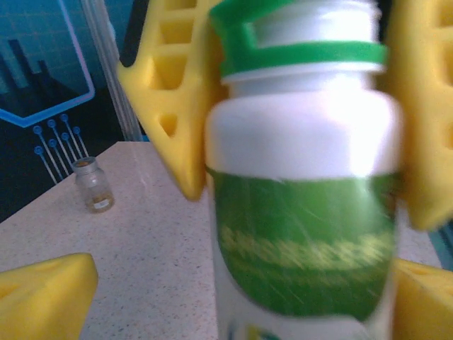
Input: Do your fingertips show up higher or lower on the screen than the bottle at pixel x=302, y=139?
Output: lower
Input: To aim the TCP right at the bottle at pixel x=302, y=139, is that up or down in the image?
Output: up
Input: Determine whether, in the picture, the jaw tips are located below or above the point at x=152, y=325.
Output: above
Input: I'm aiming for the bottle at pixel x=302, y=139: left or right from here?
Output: right
